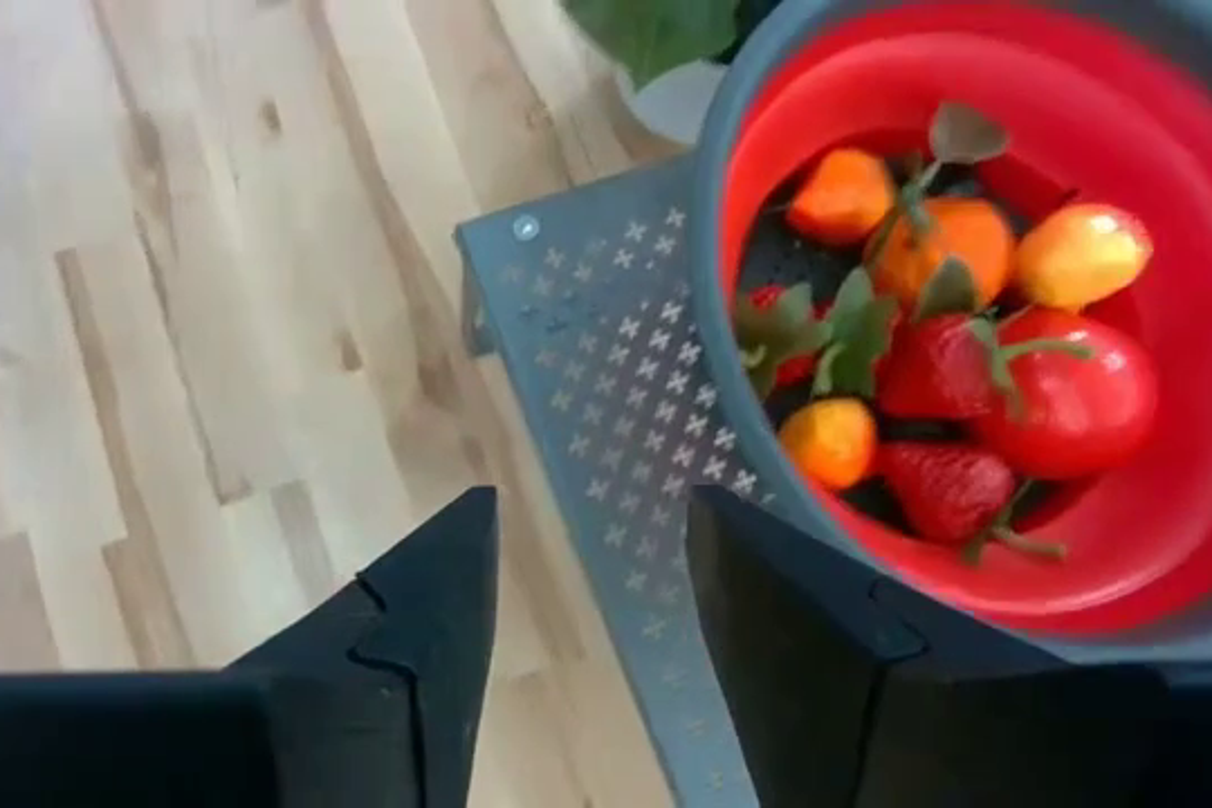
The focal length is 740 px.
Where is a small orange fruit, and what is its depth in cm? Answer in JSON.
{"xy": [829, 429], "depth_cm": 22.2}
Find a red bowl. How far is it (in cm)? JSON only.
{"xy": [1123, 133], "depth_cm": 23.1}
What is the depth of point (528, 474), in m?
0.377
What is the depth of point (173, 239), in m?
0.385
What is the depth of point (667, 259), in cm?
26.2
